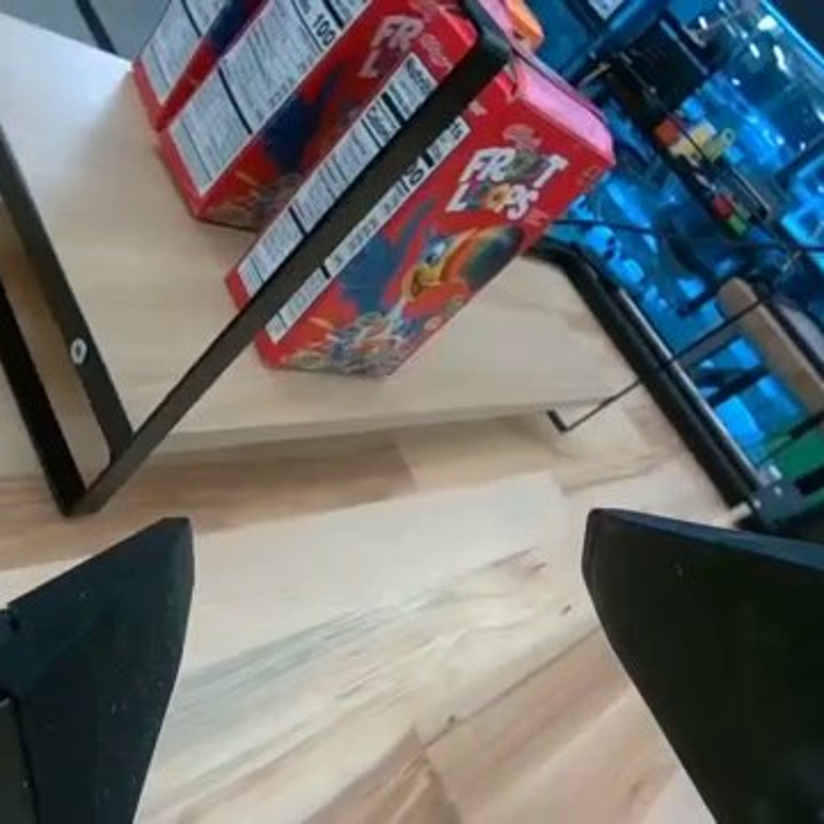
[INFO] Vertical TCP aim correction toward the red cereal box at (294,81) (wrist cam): Up
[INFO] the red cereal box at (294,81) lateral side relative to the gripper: Left
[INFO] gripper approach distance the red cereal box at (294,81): 16.8 centimeters
